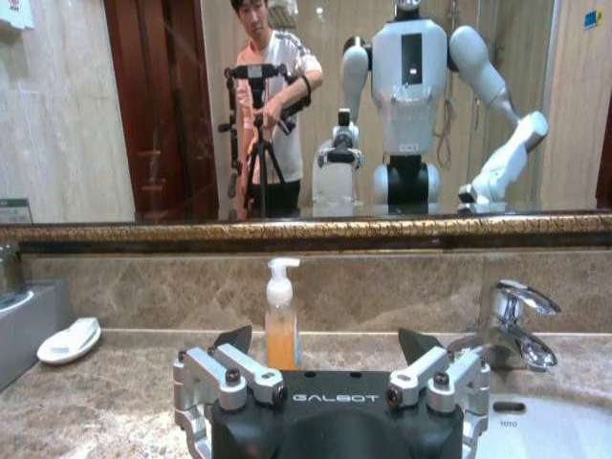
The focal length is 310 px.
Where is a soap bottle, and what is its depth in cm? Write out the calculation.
Pixel: (279, 320)
Endpoints: (266, 313), (295, 313)
Span in pixels = 295 - 266 = 29 px
Actual span ≈ 4.7 cm
Distance = focal length · actual span / span in pixels = 310 · 4.7 / 29 = 50.2 cm
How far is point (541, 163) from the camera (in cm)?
207.5
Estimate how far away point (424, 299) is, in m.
0.57
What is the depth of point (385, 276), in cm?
57.4
